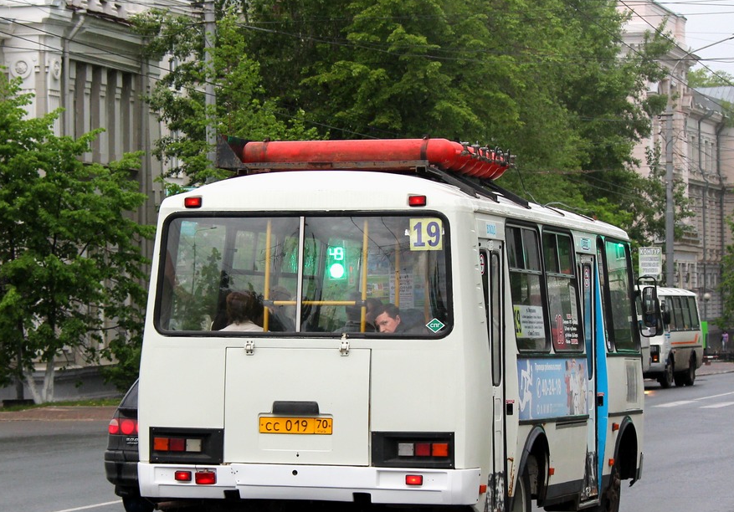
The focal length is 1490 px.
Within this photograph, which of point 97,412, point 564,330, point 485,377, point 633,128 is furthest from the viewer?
point 633,128

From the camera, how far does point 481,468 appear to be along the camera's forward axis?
911 cm

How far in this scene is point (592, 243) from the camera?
12388mm

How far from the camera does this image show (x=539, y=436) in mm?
10552

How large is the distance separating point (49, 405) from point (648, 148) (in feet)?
159

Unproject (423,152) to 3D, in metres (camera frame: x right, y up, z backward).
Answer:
(0.38, 0.70, -10.08)

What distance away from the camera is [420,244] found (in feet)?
30.6

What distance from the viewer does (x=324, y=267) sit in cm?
944

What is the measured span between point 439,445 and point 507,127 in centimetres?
3416

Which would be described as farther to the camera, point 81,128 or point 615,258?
point 81,128

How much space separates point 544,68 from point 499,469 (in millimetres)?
37301

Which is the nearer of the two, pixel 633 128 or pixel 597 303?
pixel 597 303

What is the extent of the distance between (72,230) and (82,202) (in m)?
0.66

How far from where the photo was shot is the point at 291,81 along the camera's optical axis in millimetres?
43422

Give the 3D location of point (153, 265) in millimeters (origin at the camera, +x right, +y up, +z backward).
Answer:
(-1398, -63, -9789)

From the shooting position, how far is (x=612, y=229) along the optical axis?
43.5 ft

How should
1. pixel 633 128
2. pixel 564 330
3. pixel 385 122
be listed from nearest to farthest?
pixel 564 330
pixel 385 122
pixel 633 128

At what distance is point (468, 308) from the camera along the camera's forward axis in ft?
30.2

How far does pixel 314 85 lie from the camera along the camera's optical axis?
138 ft

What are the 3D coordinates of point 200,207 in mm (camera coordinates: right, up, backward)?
(-1091, 315, -9789)

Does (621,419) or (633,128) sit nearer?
(621,419)

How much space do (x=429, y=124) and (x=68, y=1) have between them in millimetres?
11190

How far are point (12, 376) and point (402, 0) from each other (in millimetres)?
13935
